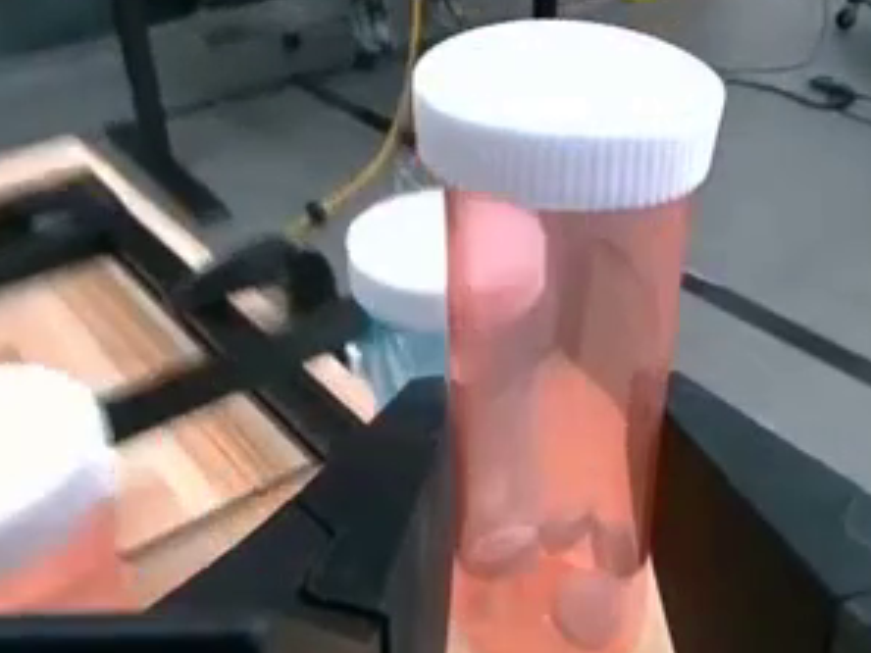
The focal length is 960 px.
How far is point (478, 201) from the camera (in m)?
0.079
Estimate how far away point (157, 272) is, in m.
0.502
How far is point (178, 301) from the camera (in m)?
0.465
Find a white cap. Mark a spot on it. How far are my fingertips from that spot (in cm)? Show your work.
Where the fingertips would meet: at (557, 412), depth ≈ 10.9 cm
White cap: at (572, 107), depth ≈ 7.6 cm
Forward = object depth - fingertip depth = 7.6 - 10.9 = -3.3 cm
Right of the fingertips ≈ -0.2 cm
Down from the fingertips ≈ -3.0 cm
Total distance = sqrt(forward^2 + right^2 + down^2) = sqrt((-3.3)^2 + (-0.2)^2 + (-3.0)^2) = 4.5 cm
